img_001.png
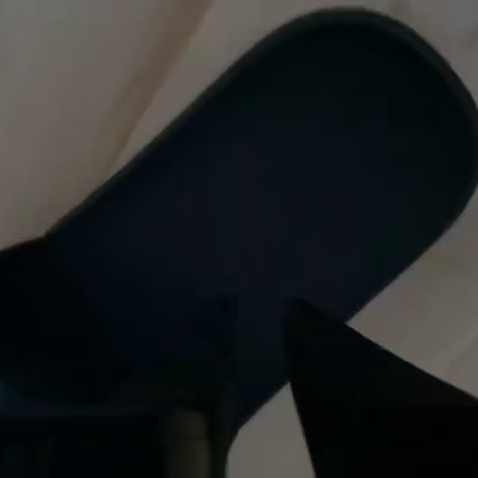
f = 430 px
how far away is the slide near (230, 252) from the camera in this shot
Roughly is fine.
5 inches
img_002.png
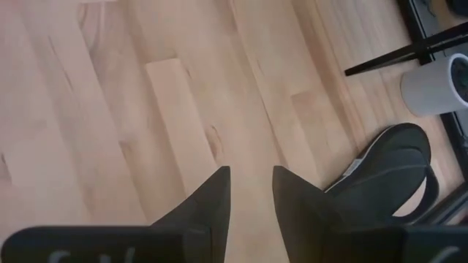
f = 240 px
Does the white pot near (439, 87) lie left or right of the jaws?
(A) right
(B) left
(A) right
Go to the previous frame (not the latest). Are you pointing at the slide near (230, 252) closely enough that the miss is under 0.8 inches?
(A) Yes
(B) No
(A) Yes
